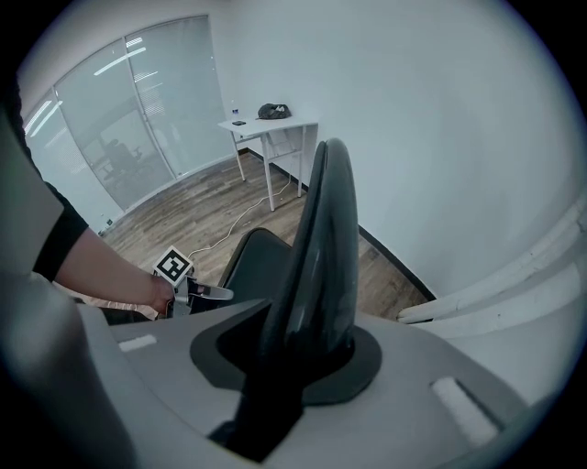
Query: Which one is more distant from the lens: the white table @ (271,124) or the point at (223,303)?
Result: the white table @ (271,124)
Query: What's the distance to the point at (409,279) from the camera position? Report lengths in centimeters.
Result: 92.5 cm
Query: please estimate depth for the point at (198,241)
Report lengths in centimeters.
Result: 121.5 cm
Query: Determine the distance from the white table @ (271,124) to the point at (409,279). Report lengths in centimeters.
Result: 168.2 cm
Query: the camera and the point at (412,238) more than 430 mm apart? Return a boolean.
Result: true
